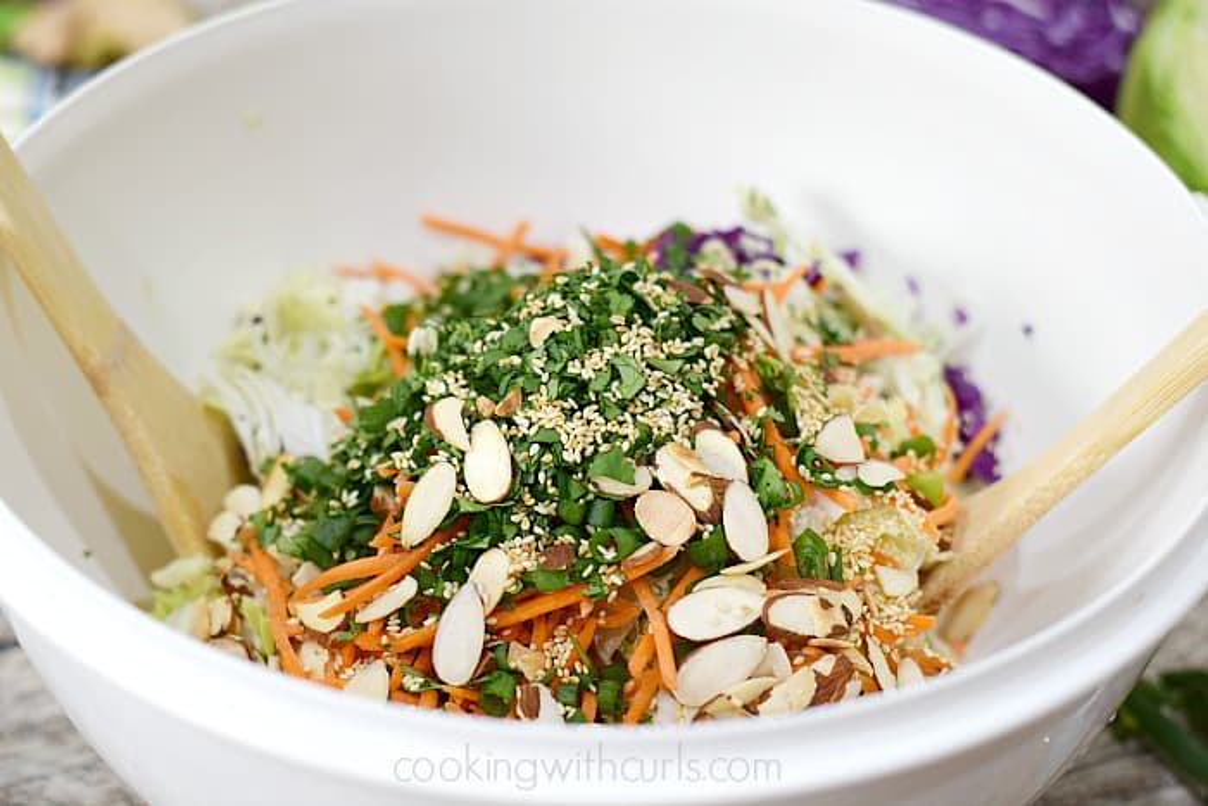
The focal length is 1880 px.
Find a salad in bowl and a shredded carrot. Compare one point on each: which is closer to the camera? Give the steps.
Salad in bowl: pixel (596, 484), depth: about 39.3 cm
Shredded carrot: pixel (485, 237), depth: about 52.9 cm
Depths: 39.3 < 52.9
Closer to the camera: salad in bowl
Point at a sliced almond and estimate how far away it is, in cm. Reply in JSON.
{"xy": [459, 637], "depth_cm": 38.4}
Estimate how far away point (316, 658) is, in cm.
40.3
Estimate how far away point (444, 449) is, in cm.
40.6
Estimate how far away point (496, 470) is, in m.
0.397
